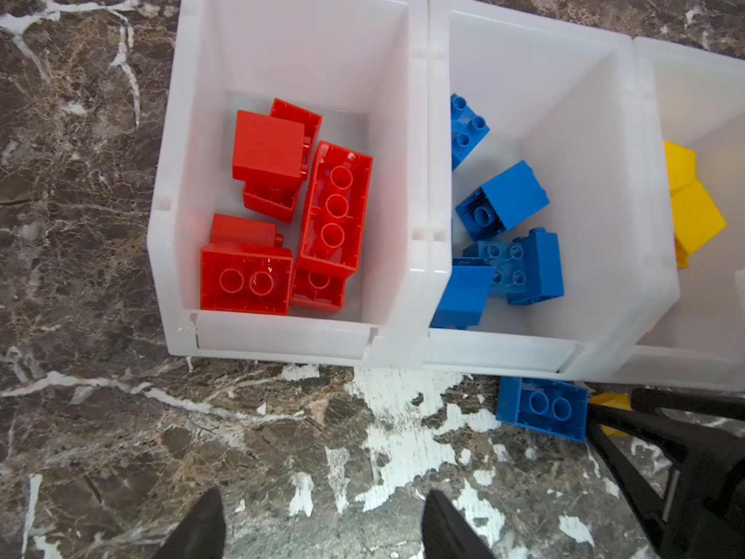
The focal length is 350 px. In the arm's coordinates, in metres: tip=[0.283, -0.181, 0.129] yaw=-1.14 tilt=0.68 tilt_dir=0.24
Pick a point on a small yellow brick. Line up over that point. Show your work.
Small yellow brick: at (698, 223)
Where the gripper would land: (287, 441)
Gap right in the picture ≈ 0.240 m
Gap up in the picture ≈ 0.119 m
Picture right, in the arm's axes = (cos(yaw), sin(yaw)) = (cos(-1.14), sin(-1.14)) = (0.418, -0.909)
Picture up, in the arm's axes = (-sin(yaw), cos(yaw)) = (0.909, 0.418)
Move = gap right × picture right + gap up × picture up = 0.240 × (0.418, -0.909) + 0.119 × (0.909, 0.418) = (0.208, -0.168) m
New position = tip + move = (0.283, -0.181) + (0.208, -0.168) = (0.491, -0.349) m
Length of the move = √(0.208² + (-0.168)²) = 0.267 m
Lined up already (within 0.02 m)? 0.267 ≥ 0.02, so no
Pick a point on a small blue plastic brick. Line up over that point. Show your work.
Small blue plastic brick: at (539, 405)
Where the gripper would land: (287, 441)
Gap right in the picture ≈ 0.155 m
Gap up in the picture ≈ 0.019 m
Picture right, in the arm's axes = (cos(yaw), sin(yaw)) = (cos(-1.14), sin(-1.14)) = (0.418, -0.909)
Picture up, in the arm's axes = (-sin(yaw), cos(yaw)) = (0.909, 0.418)
Move = gap right × picture right + gap up × picture up = 0.155 × (0.418, -0.909) + 0.019 × (0.909, 0.418) = (0.082, -0.133) m
New position = tip + move = (0.283, -0.181) + (0.082, -0.133) = (0.365, -0.314) m
Length of the move = √(0.082² + (-0.133)²) = 0.156 m
Lined up already (within 0.02 m)? 0.156 ≥ 0.02, so no
